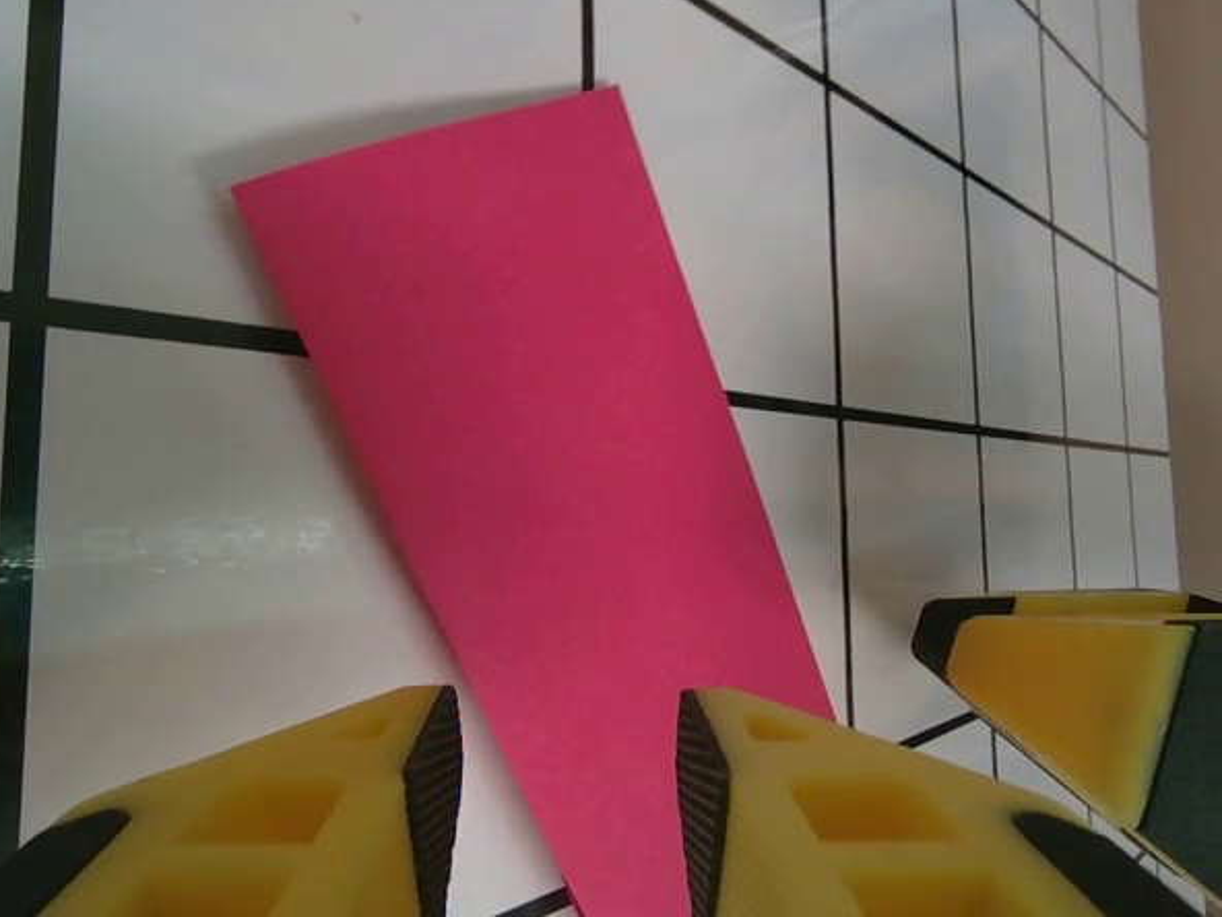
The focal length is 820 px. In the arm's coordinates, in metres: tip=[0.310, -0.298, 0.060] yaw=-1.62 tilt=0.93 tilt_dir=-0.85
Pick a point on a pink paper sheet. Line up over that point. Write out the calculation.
Pink paper sheet: pixel (475, 271)
Spot straight below the gripper: (352, 670)
Error right in the image ≈ 0.019 m
Error up in the image ≈ 0.069 m
Image right, in the arm's axes = (cos(yaw), sin(yaw)) = (cos(-1.62), sin(-1.62)) = (-0.049, -0.999)
Image up, in the arm's axes = (-sin(yaw), cos(yaw)) = (0.999, -0.049)
Move = error right × image right + error up × image up = 0.019 × (-0.049, -0.999) + 0.069 × (0.999, -0.049) = (0.068, -0.022) m
New position = tip + move = (0.310, -0.298) + (0.068, -0.022) = (0.378, -0.320) m
Length of the move = √(0.068² + (-0.022)²) = 0.071 m
Lined up before moving (within 0.02 m)? 0.071 ≥ 0.02, so no
